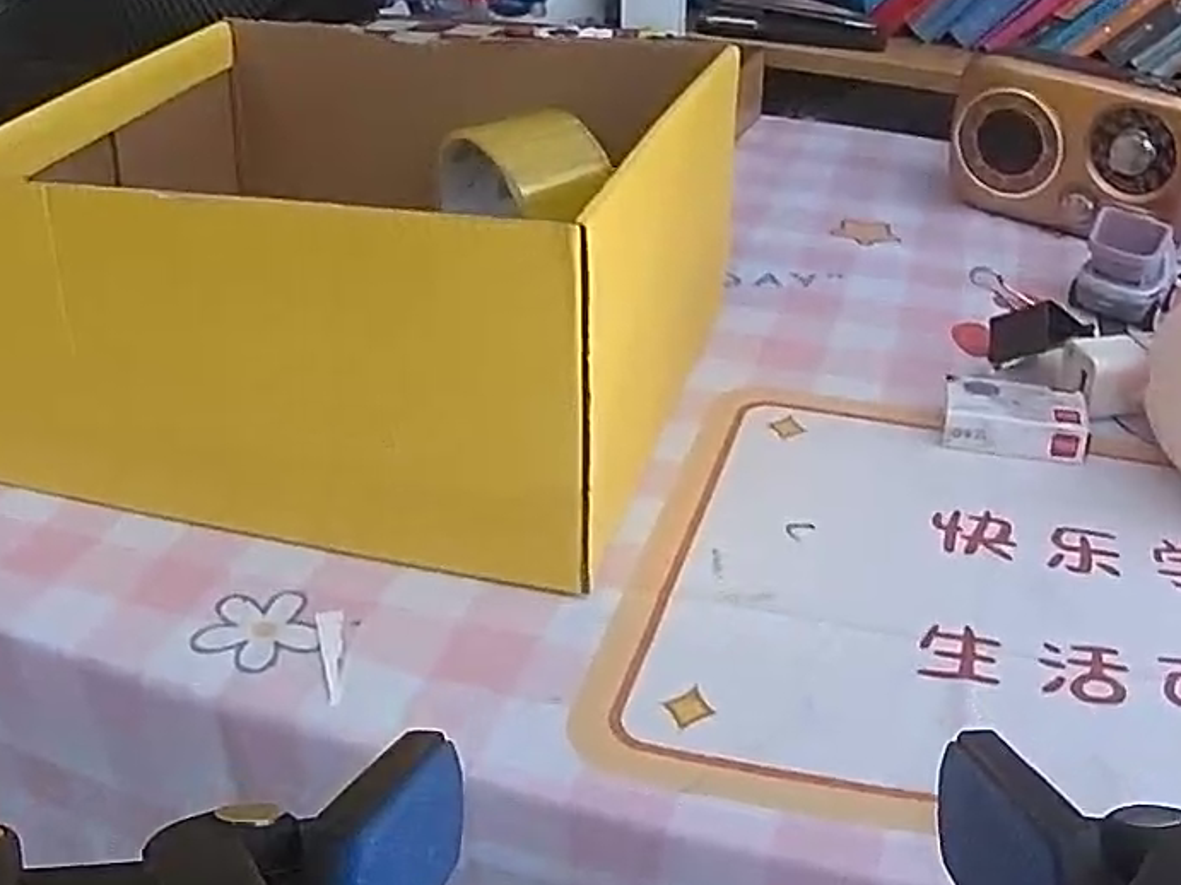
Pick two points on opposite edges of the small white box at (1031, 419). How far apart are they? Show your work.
Actual size ≈ 5.5 cm
Endpoints: (943, 410), (1089, 425)
Size in the image = sqrt((1089 - 943)^2 + (425 - 410)^2) = 147 px
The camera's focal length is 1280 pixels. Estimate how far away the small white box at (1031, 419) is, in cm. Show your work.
Distance from the camera = focal length * actual size / size in the image = 1280 * 5.5 / 147 = 47.9 cm
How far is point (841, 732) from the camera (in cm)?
33.3
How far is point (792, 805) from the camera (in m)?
0.310
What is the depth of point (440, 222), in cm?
31.9
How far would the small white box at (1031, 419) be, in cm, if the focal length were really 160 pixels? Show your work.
Distance from the camera = focal length * actual size / size in the image = 160 * 5.5 / 147 = 6.0 cm
